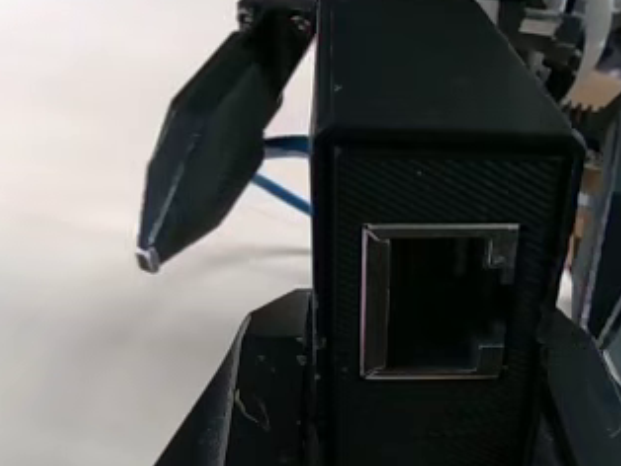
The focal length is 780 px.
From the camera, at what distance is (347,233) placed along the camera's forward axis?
0.067m

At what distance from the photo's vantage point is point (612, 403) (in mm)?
69

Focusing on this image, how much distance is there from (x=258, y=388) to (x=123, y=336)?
0.691ft

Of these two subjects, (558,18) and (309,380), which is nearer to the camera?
(309,380)

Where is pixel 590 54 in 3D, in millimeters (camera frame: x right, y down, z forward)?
(62, -40, 173)

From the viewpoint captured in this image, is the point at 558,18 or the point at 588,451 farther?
the point at 558,18

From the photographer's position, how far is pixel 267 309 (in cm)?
8.5

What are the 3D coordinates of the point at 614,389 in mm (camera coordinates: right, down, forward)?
(28, 15, 71)

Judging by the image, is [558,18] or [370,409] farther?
[558,18]

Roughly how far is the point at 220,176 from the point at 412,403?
9.7cm

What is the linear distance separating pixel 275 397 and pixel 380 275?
0.60 inches

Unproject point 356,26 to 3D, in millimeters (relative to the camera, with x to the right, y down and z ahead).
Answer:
(5, -23, 88)

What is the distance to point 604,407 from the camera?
0.227 feet

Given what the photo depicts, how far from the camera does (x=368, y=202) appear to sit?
0.216 feet

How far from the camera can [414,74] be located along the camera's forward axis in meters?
0.075

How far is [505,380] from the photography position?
2.77 inches

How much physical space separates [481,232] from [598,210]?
8.6 centimetres

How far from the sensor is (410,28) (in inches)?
3.45

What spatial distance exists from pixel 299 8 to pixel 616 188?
0.084 metres

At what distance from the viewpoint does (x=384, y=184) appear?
0.214 ft

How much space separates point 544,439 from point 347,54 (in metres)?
0.042
